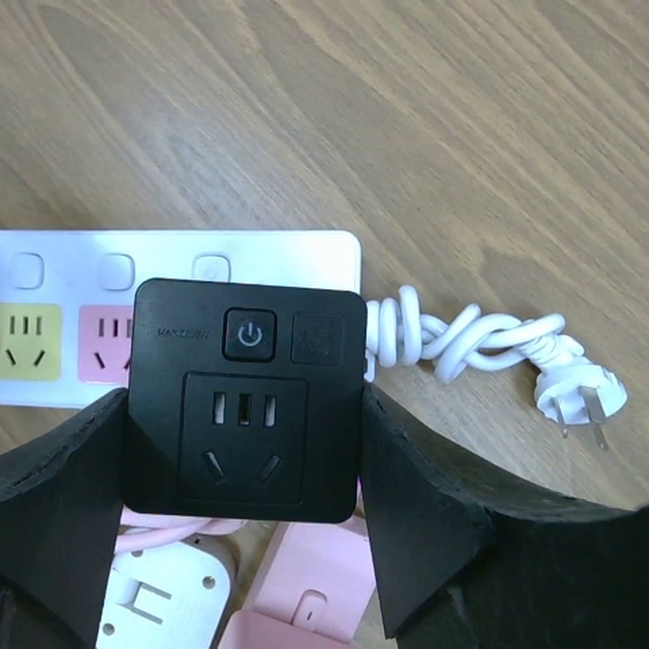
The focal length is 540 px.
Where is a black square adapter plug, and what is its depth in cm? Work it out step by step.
Position in the image: (245, 399)
Endpoints: (236, 517), (252, 285)
Apparent size = √((252 - 236)² + (517 - 285)²) = 233 px
Real size ≈ 5.7 cm
Depth = focal length × real size / apparent size = 540 × 5.7 / 233 = 13.2 cm
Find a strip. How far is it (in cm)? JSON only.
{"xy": [99, 311], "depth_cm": 23.0}
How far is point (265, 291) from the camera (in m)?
0.136
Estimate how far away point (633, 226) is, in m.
0.231
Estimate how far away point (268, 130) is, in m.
0.250
